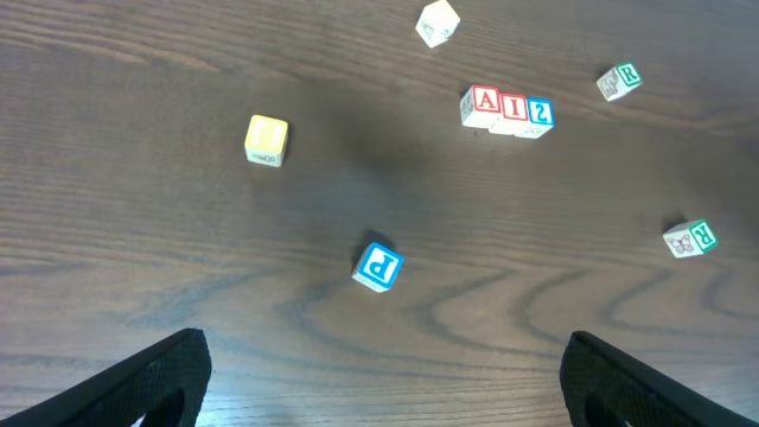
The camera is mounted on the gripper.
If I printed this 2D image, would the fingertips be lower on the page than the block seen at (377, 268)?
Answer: yes
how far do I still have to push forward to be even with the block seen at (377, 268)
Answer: 7.4 in
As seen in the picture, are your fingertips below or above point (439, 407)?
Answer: above
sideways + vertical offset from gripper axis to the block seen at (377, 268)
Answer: left 0.1 in, down 4.0 in
